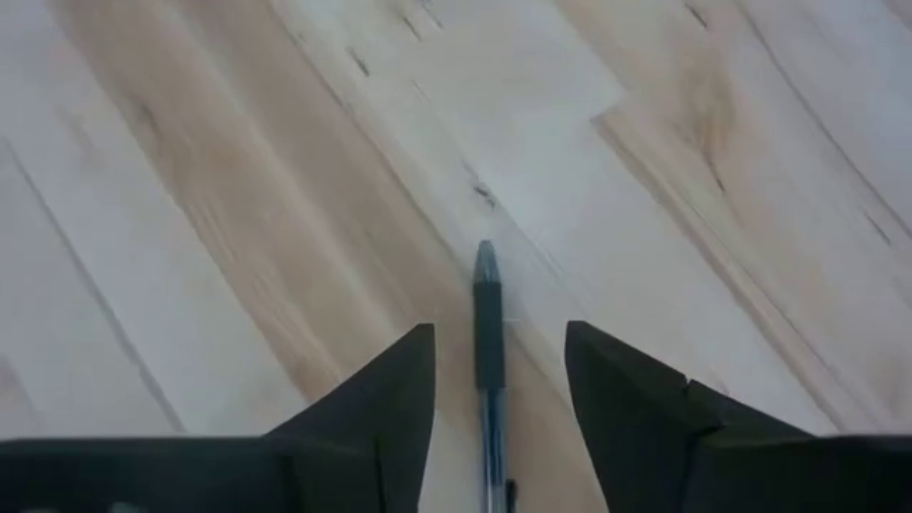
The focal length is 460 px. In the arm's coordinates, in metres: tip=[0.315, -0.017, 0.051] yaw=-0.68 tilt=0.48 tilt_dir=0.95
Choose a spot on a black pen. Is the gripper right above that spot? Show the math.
Black pen: pixel (486, 308)
Spot straight below the gripper: (491, 328)
Gap right in the picture ≈ -0.001 m
Gap up in the picture ≈ 0.008 m
Picture right, in the arm's axes = (cos(yaw), sin(yaw)) = (cos(-0.68), sin(-0.68)) = (0.778, -0.629)
Picture up, in the arm's axes = (-sin(yaw), cos(yaw)) = (0.629, 0.778)
Move = gap right × picture right + gap up × picture up = -0.001 × (0.778, -0.629) + 0.008 × (0.629, 0.778) = (0.004, 0.007) m
New position = tip + move = (0.315, -0.017) + (0.004, 0.007) = (0.319, -0.010) m
Distance to move = √(0.004² + 0.007²) = 0.008 m
Lined up (within 0.02 m)? 0.008 < 0.02, so yes
